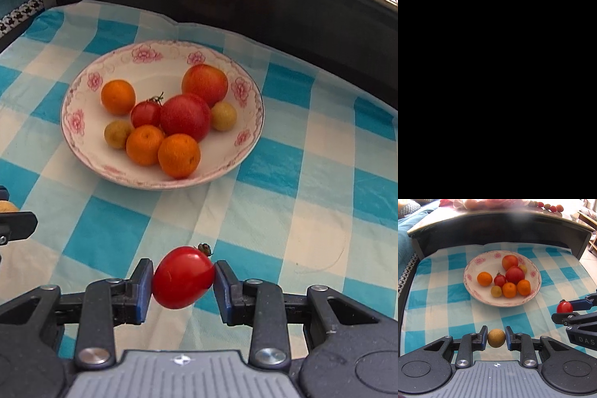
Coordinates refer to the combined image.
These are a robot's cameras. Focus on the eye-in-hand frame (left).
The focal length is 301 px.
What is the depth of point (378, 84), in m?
0.272
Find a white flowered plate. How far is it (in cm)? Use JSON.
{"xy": [82, 94], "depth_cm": 27.3}
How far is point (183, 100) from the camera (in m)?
0.241
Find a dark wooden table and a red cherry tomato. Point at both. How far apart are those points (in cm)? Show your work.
Dark wooden table: pixel (300, 10), depth ≈ 24.4 cm
Red cherry tomato: pixel (184, 277), depth ≈ 13.3 cm
Difference across the image ≈ 25.5 cm
Depth difference = 24.4 - 13.3 = 11.1 cm
Straight-line distance = sqrt(difference across the image^2 + depth difference^2) = sqrt(25.5^2 + 11.1^2) = 27.8 cm
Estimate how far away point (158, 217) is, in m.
0.245
